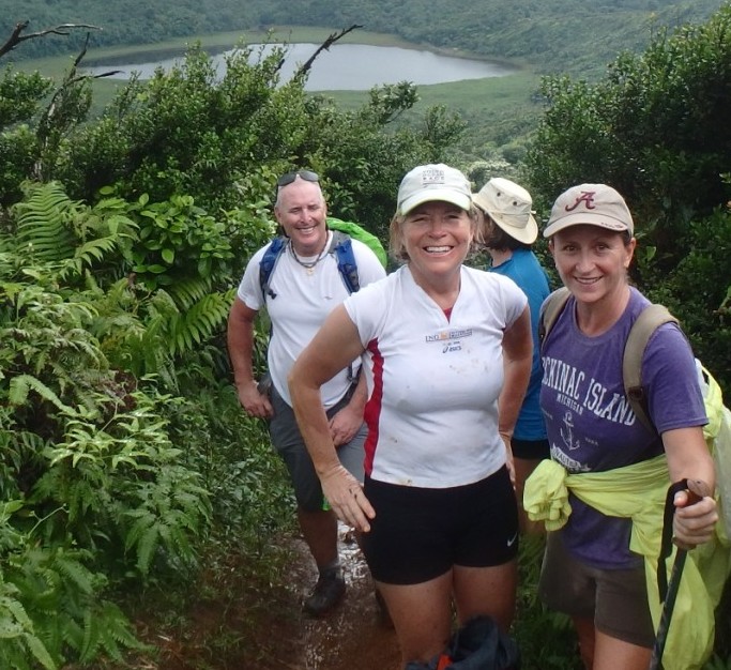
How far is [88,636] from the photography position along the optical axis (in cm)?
318

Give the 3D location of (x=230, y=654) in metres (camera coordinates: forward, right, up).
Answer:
(3.86, -0.64, -1.52)

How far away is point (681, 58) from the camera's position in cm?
539

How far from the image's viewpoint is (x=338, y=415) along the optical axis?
3.59 meters

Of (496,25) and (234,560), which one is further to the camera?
(496,25)

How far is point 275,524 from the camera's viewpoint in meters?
5.20

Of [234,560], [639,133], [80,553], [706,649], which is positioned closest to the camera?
[706,649]

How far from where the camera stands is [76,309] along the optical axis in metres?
4.73

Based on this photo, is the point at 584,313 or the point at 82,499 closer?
the point at 584,313

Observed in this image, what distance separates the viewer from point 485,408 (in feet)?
8.86

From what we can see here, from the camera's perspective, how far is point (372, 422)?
2707 mm

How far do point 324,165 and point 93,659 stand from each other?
8.27m

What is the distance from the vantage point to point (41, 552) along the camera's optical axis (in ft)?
10.8

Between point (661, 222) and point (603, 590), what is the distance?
3.22 metres

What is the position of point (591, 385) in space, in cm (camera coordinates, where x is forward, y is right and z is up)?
(239, 67, -15)

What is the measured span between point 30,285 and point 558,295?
3.37 m

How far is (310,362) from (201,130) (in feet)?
16.3

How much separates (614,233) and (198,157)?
5.18 m

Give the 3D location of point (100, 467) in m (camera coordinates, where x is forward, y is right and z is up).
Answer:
(3.87, -1.26, -0.63)

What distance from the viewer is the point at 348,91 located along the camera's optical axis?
55.5 meters

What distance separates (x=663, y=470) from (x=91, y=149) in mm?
5767

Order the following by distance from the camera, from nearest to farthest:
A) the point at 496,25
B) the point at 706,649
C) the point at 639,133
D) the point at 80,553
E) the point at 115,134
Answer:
the point at 706,649 < the point at 80,553 < the point at 639,133 < the point at 115,134 < the point at 496,25

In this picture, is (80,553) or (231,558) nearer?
(80,553)
